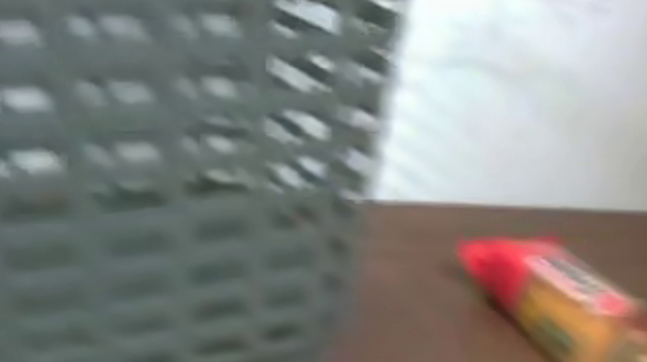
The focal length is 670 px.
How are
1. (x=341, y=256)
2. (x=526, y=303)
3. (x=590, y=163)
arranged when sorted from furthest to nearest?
(x=590, y=163) > (x=526, y=303) > (x=341, y=256)

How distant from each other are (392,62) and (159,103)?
10.7 cm

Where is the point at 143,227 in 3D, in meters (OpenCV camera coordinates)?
(-0.075, 0.020, 0.280)

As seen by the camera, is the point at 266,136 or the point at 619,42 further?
the point at 619,42

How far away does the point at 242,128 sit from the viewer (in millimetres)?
275

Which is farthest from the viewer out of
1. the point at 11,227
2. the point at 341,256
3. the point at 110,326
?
the point at 341,256

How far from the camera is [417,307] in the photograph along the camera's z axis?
46.6 centimetres

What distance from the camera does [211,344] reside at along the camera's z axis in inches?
12.97

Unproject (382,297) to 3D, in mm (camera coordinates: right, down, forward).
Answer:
(42, 84, 476)

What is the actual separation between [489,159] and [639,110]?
139 mm

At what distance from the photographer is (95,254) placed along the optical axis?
0.908ft

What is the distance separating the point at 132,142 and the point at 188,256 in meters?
0.061

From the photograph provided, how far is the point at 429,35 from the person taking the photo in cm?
58.3

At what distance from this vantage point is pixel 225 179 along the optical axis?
0.284 m

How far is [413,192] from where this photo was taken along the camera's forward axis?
0.637m

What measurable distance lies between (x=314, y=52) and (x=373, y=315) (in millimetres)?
234

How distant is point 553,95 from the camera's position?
600 mm

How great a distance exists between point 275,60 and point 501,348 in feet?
0.845

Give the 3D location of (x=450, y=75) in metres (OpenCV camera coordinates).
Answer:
(0.111, -0.092, 0.595)

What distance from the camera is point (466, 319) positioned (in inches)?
17.90

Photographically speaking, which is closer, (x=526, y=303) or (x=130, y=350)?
(x=130, y=350)

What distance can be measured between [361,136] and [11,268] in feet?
0.521

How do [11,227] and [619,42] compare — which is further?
[619,42]
